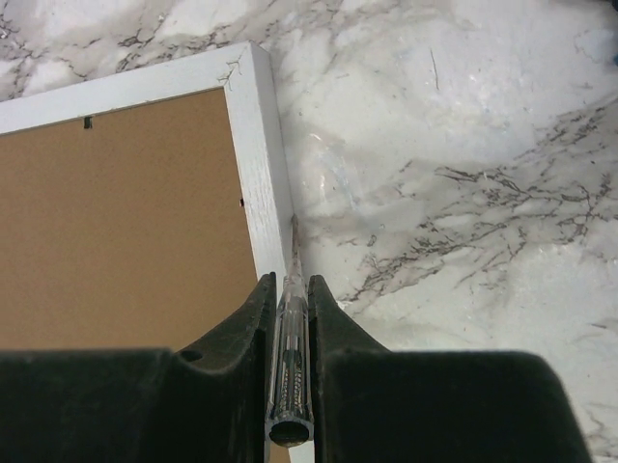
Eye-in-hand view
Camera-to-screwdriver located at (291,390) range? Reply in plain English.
The depth is 3.6 inches.
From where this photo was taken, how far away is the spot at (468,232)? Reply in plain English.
It's about 7.8 inches away.
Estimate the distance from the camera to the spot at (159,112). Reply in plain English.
Maybe 8.1 inches.
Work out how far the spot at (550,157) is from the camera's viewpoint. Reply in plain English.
7.1 inches, roughly.
